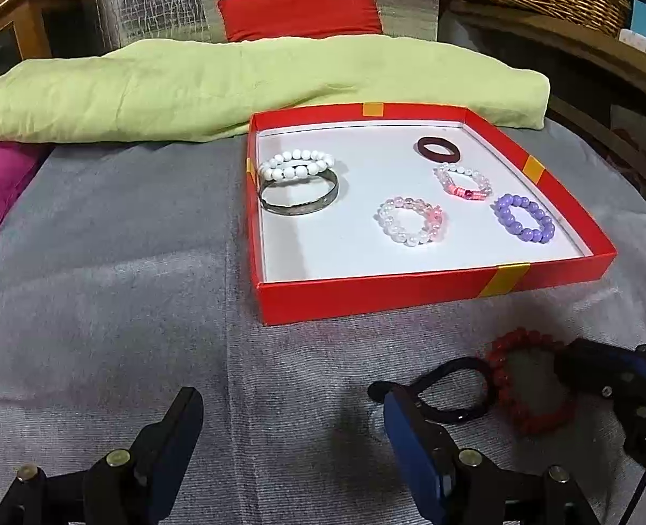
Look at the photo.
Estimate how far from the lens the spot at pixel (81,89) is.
about 27.8 cm
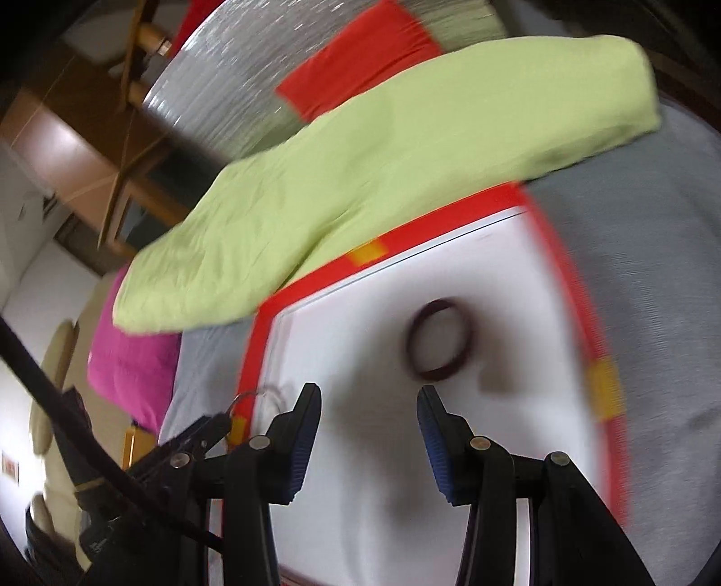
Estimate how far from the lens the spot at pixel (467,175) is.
about 18.1 cm
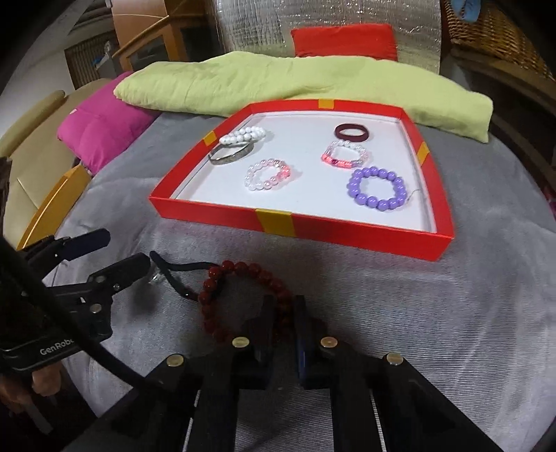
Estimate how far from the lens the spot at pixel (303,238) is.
about 16.1 cm
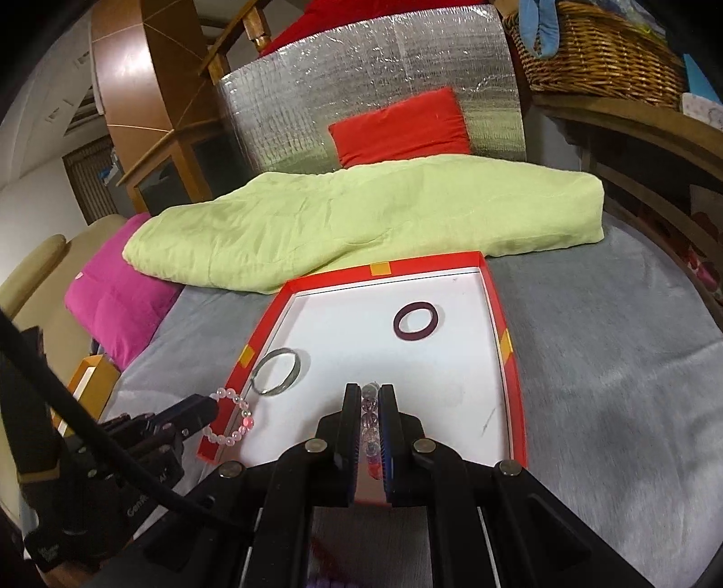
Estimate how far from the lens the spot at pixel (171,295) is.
about 50.5 cm
